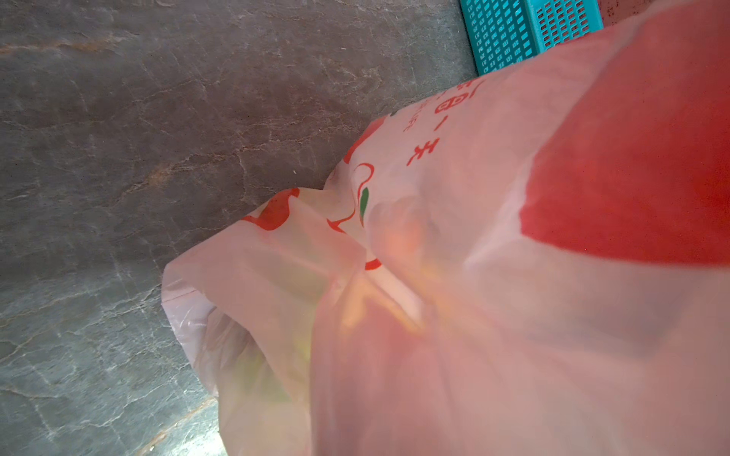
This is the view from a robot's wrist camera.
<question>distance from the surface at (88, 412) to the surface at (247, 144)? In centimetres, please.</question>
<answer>approximately 21.1 cm</answer>
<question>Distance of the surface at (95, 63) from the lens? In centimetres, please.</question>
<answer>approximately 19.2 cm</answer>
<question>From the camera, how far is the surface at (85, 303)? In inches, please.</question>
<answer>approximately 6.9 in</answer>
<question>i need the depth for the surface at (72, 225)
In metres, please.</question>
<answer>approximately 0.175 m</answer>
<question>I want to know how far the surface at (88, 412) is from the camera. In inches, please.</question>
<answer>approximately 6.6 in</answer>
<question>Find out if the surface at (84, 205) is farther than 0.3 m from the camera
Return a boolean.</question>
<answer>false</answer>
